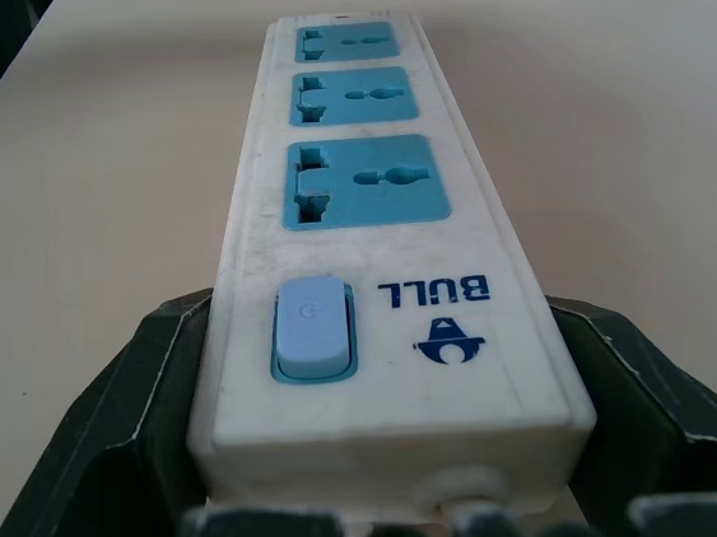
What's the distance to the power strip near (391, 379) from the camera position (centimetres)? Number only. 7.0
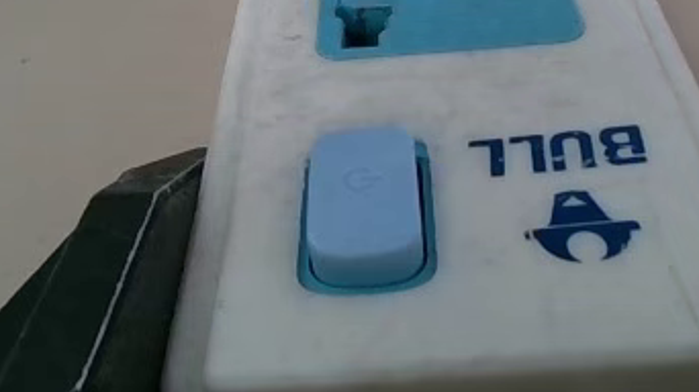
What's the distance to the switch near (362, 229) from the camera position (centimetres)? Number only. 7.1
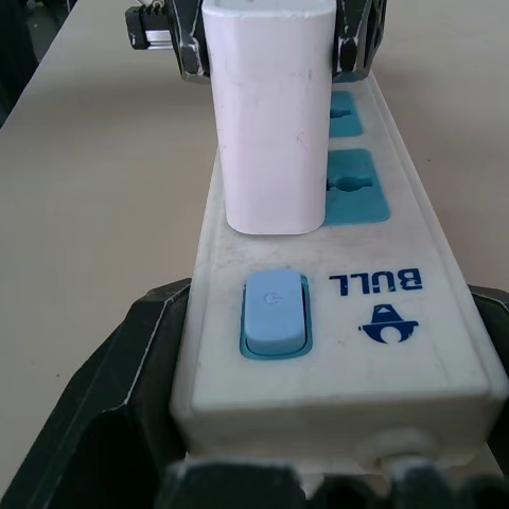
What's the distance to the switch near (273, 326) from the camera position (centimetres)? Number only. 7.4
